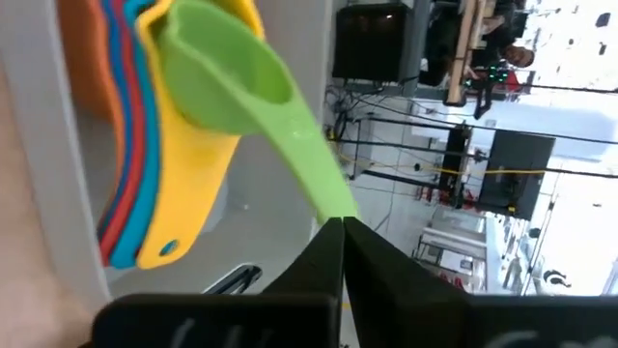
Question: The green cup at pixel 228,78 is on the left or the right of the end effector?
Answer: Left.

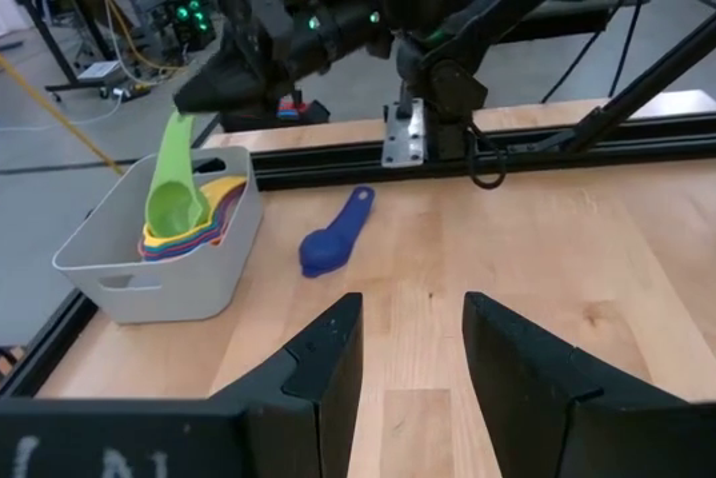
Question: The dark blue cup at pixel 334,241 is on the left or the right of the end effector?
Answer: Left.

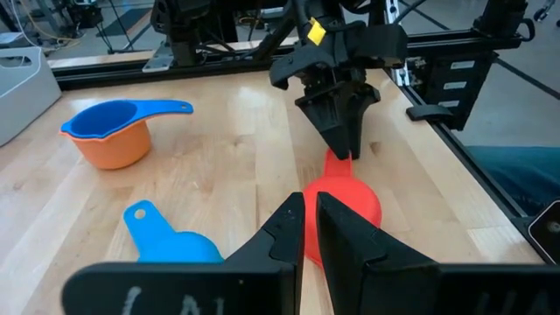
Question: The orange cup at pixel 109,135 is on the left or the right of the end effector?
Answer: Left.

